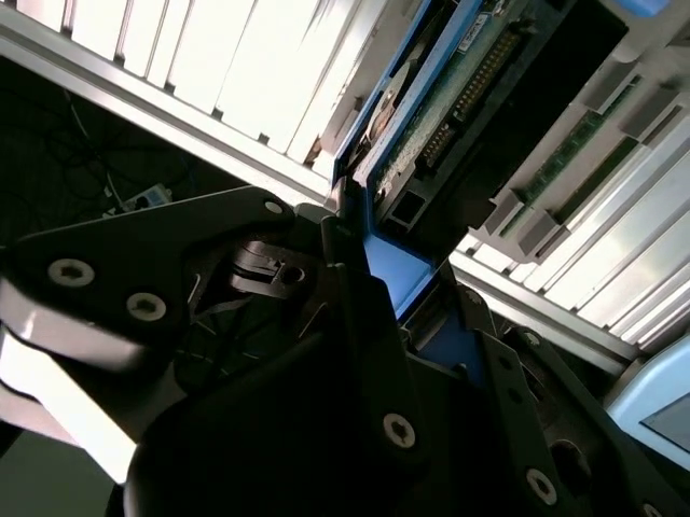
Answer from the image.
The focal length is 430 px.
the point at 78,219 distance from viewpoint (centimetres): 132.3
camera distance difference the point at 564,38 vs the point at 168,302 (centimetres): 2.9
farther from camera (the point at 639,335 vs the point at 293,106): point at 639,335
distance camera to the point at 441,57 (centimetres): 13.5
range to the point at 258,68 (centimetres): 31.1
